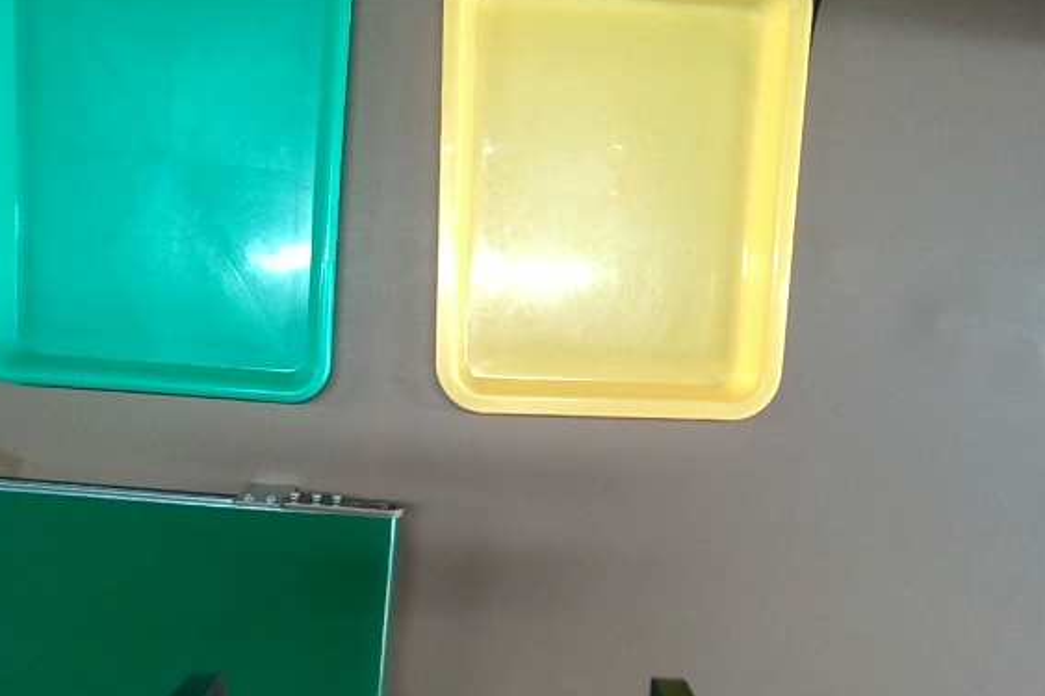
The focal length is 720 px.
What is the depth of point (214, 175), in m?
0.52
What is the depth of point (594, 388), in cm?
56.0
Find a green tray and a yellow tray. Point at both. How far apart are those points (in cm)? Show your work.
Green tray: pixel (156, 127), depth ~ 51.6 cm
Yellow tray: pixel (622, 121), depth ~ 54.2 cm
Gap across the image ~ 34.2 cm
Depth gap = 54.2 - 51.6 = 2.6 cm
Distance = sqrt(gap across the image**2 + depth gap**2) = sqrt(34.2**2 + 2.6**2) = 34.3 cm
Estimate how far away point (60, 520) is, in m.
0.48
